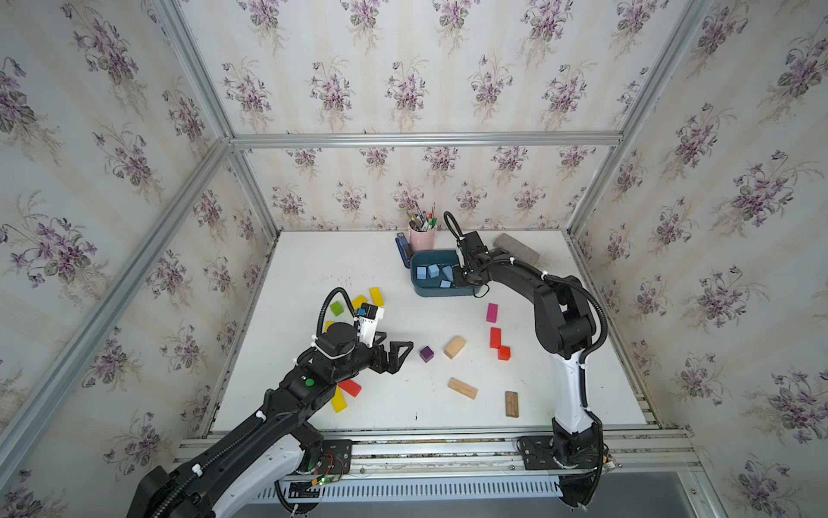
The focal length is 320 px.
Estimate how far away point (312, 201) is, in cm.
115.4
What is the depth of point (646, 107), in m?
0.881
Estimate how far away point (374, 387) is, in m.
0.856
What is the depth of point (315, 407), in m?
0.559
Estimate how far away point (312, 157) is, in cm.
103.0
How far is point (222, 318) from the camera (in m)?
0.946
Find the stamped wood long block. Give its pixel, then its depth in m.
(456, 385), 0.844 m
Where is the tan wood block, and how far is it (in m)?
(458, 342), 0.919 m
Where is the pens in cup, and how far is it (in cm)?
(421, 222), 112.5 cm
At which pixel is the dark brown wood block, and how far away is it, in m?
(511, 398), 0.826 m
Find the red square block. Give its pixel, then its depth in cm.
(504, 352), 90.2 cm
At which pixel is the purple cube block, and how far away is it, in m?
(426, 353), 0.890 m
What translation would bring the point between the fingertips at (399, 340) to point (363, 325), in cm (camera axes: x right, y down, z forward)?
-7.4, -5.5, -8.1
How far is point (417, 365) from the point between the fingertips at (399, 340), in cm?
17.5
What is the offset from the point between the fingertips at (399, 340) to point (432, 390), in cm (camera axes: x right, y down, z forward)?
8.5, 15.1, 7.5
